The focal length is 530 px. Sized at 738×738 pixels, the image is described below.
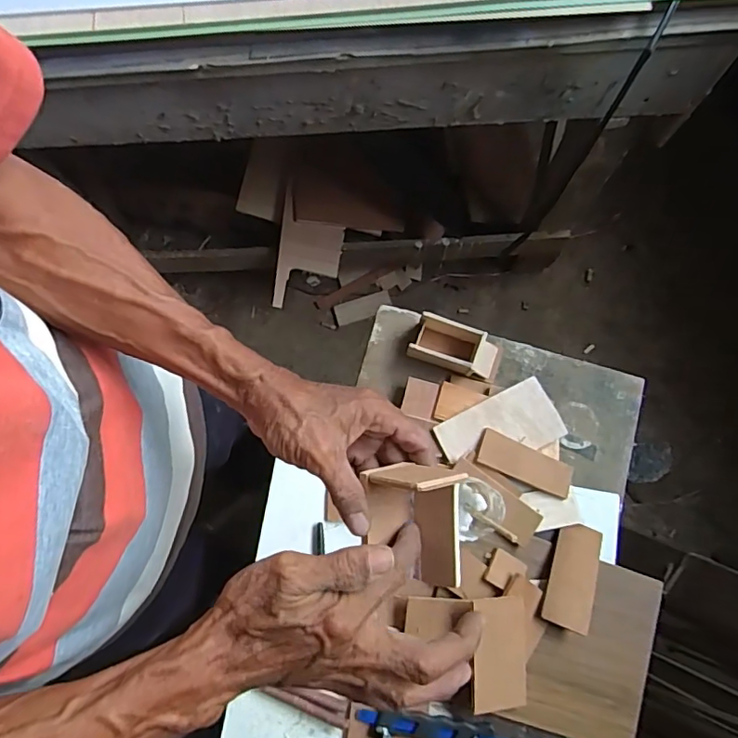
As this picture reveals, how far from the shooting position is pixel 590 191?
976 millimetres

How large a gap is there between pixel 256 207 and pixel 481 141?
0.547m

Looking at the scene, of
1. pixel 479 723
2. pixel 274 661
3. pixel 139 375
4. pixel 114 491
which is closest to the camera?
pixel 274 661

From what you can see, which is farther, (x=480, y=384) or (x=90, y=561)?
(x=480, y=384)

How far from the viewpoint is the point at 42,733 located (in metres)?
0.266

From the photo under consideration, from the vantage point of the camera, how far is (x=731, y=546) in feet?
3.781

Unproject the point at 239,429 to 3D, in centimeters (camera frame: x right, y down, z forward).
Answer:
(-17.5, 8.2, 71.2)

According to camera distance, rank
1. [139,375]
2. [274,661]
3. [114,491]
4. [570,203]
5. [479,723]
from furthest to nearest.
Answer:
[570,203]
[479,723]
[139,375]
[114,491]
[274,661]

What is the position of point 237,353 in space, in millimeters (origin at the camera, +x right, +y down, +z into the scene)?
(-87, -10, 349)

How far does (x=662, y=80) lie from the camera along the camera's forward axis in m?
0.683

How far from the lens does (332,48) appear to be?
594 millimetres

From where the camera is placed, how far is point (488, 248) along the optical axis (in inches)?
43.91

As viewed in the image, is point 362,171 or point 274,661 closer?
point 274,661

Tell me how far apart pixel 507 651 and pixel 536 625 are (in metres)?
0.042

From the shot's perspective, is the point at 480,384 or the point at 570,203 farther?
the point at 570,203

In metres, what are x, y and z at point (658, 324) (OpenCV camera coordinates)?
(0.700, -0.107, 1.279)

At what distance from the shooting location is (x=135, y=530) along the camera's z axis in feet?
1.226

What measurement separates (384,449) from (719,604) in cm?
66.2

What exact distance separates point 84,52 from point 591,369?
0.691 meters

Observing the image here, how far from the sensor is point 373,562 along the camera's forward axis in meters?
0.306

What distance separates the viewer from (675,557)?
848 mm

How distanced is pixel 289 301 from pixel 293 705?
0.895m

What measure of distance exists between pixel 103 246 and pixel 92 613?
0.261 metres
